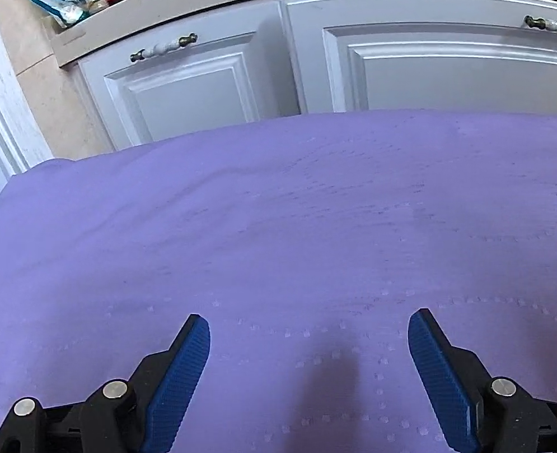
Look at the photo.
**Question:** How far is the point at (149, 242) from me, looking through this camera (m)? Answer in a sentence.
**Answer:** The camera is 0.223 meters from the point at (149, 242).

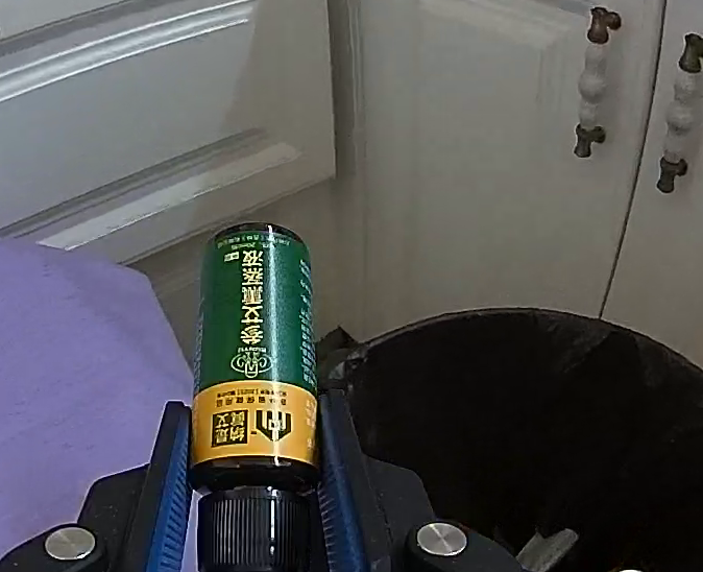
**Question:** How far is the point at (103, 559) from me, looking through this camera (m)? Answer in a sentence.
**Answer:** The camera is 0.073 meters from the point at (103, 559).

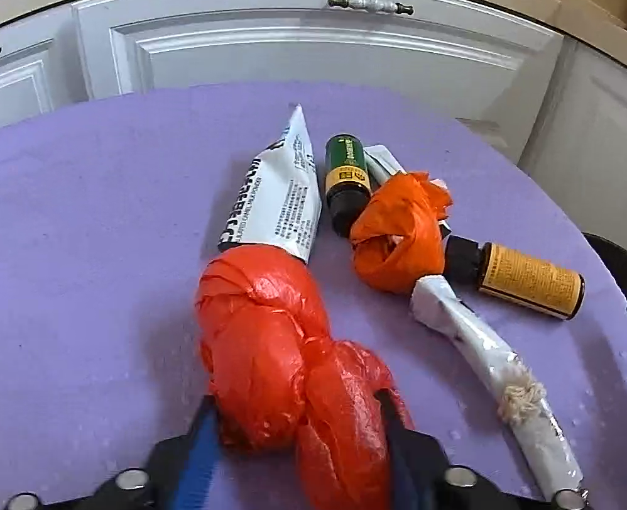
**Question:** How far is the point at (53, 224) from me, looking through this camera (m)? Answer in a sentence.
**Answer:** The camera is 0.183 meters from the point at (53, 224).

